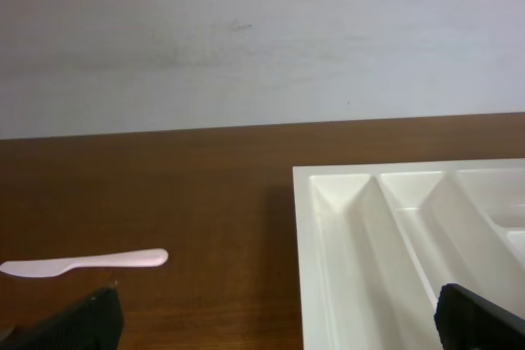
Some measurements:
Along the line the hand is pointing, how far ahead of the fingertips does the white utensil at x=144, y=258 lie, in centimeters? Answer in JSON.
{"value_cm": 20.2}

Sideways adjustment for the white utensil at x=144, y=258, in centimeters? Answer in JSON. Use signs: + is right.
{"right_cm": -14.1}

